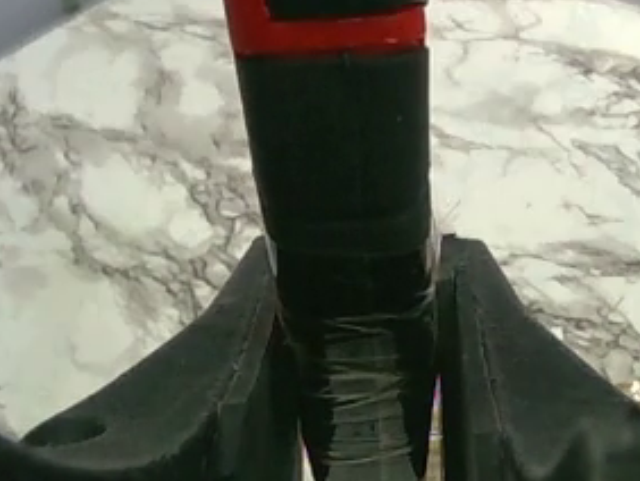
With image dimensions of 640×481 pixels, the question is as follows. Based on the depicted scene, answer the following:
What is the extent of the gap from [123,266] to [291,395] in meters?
0.413

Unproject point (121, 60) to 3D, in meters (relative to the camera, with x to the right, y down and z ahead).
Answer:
(-0.144, -0.132, 0.658)

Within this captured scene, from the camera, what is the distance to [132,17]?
2.303ft

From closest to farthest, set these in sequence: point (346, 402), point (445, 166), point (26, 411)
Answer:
point (346, 402) < point (26, 411) < point (445, 166)

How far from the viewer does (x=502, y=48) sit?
24.46 inches

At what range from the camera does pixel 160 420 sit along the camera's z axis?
80 millimetres

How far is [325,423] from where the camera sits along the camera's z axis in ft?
0.352

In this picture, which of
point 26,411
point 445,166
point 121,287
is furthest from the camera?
point 445,166

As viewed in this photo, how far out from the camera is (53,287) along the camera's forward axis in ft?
1.665

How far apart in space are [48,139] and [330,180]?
553 mm

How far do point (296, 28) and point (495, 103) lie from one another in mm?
528

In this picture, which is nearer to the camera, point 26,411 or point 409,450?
point 409,450

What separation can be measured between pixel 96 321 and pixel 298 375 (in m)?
0.393

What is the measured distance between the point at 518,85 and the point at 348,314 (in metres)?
0.531

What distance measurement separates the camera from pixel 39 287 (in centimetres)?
50.7

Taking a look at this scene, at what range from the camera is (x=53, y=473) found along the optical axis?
45mm

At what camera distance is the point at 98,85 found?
0.639 m

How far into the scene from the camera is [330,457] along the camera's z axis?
111mm

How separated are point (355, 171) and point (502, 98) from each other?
52.6 centimetres

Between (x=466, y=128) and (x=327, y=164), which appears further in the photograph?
(x=466, y=128)

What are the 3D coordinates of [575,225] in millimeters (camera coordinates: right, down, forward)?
(145, -8, 494)

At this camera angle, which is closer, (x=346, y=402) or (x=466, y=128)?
(x=346, y=402)

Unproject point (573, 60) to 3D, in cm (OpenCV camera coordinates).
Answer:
(17.8, -12.7, 60.4)
